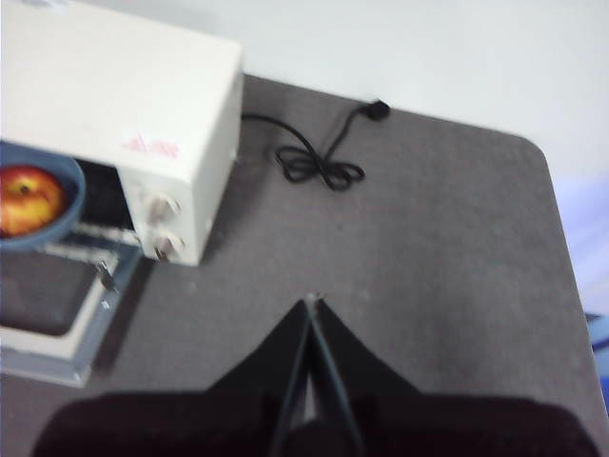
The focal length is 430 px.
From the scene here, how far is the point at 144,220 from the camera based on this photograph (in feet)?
1.44

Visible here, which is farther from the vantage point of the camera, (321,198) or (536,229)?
(536,229)

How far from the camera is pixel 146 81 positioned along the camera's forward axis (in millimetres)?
418

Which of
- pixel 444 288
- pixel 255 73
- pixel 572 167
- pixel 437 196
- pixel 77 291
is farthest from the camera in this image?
pixel 572 167

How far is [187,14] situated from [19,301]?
0.48 meters

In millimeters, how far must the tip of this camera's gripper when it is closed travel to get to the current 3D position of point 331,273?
451

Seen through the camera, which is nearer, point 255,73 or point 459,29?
point 459,29

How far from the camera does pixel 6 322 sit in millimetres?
471

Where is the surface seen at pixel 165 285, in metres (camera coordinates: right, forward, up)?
(-0.180, 0.528, -0.071)

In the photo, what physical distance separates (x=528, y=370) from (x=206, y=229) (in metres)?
0.45

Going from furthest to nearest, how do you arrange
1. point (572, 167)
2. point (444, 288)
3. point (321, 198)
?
point (572, 167) → point (321, 198) → point (444, 288)

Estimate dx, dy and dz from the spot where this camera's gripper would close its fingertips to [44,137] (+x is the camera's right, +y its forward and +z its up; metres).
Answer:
(-0.226, 0.229, 0.101)

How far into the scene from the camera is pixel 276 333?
0.10m

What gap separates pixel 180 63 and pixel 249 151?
0.767ft

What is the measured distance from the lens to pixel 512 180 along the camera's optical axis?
0.75 meters

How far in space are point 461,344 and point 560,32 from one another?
1.568 ft

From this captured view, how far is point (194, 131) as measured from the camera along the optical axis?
15.76 inches

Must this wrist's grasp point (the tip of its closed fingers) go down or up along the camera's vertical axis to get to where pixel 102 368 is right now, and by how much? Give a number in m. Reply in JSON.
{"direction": "down", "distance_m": 0.128}

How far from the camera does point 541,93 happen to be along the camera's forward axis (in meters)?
0.72

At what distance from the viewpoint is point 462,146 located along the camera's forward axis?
769 mm

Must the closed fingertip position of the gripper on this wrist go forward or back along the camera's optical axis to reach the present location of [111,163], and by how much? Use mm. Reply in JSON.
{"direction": "forward", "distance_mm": 234}

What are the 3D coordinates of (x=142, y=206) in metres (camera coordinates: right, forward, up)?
(-0.164, 0.415, 0.020)

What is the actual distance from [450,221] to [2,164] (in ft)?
1.90

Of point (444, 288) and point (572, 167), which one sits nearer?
point (444, 288)

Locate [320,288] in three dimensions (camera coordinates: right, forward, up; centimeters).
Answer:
(1.1, 56.8, -8.2)

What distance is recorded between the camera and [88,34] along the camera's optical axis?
435 mm

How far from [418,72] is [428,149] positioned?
0.420 ft
